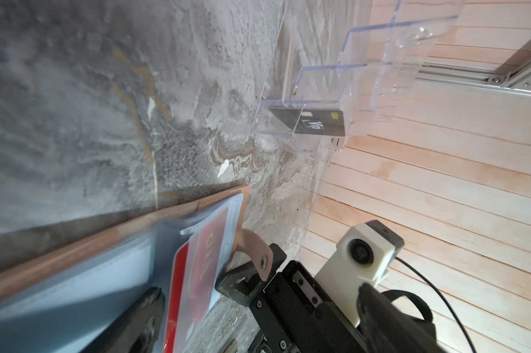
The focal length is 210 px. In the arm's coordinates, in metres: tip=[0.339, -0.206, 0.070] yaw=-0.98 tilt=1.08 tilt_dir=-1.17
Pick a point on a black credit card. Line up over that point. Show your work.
Black credit card: pixel (321, 119)
Spot straight below the gripper: (190, 253)
Gap right in the picture ≈ 0.118 m
Gap up in the picture ≈ 0.035 m
Picture right, in the arm's axes = (cos(yaw), sin(yaw)) = (cos(-0.98), sin(-0.98)) = (0.557, -0.830)
Picture up, in the arm's axes = (-sin(yaw), cos(yaw)) = (0.830, 0.557)
Move = gap right × picture right + gap up × picture up = 0.118 × (0.557, -0.830) + 0.035 × (0.830, 0.557) = (0.095, -0.078) m
Target = tip + move = (0.339, -0.206) + (0.095, -0.078) = (0.434, -0.284) m
Distance to move = √(0.095² + (-0.078)²) = 0.123 m
Already lined up (within 0.02 m)? 0.123 ≥ 0.02, so no
